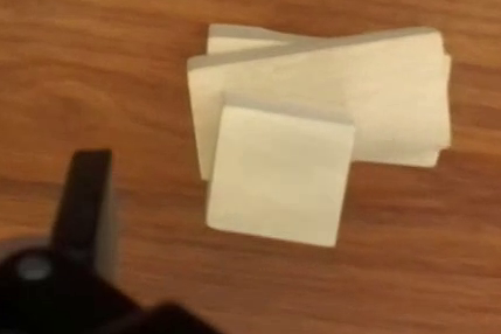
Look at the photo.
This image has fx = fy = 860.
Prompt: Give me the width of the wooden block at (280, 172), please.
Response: 1.3 inches.

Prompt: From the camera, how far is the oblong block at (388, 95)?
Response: 8.7 inches.

